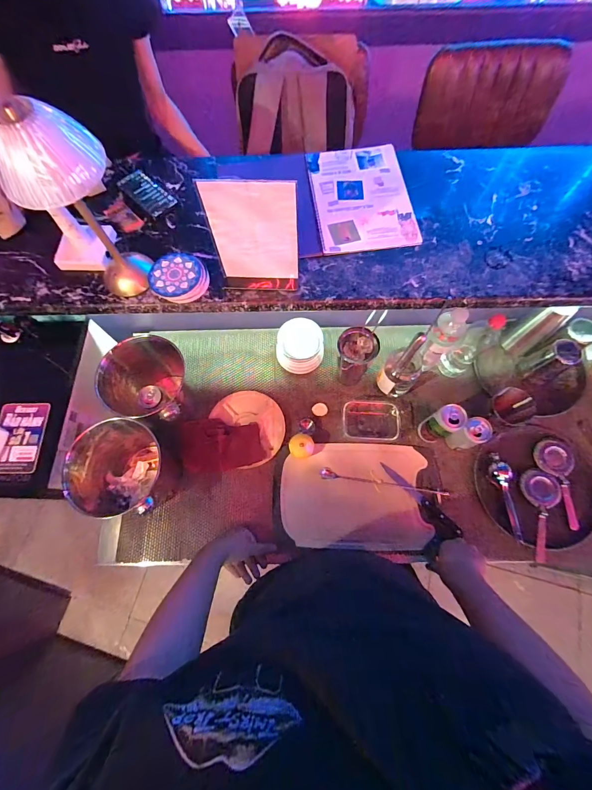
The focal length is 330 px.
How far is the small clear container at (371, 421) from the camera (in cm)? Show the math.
Endpoints: (342, 421), (400, 421)
True span ≈ 14.6 cm
Apparent span = 400 − 342 = 58 px
Distance = focal length × true span ÷ apparent span = 330 × 14.6 ÷ 58 = 83.1 cm
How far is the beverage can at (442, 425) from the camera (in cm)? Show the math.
Endpoints: (419, 437), (465, 409)
True span ≈ 12.2 cm
Apparent span = √((465 − 419)² + (437 − 409)²) = 54 px
Distance = focal length × true span ÷ apparent span = 330 × 12.2 ÷ 54 = 74.6 cm
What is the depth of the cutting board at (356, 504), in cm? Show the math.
Endpoints: (282, 524), (431, 525)
True span ≈ 35.6 cm
Apparent span = √((431 − 282)² + (525 − 524)²) = 149 px
Distance = focal length × true span ÷ apparent span = 330 × 35.6 ÷ 149 = 78.8 cm
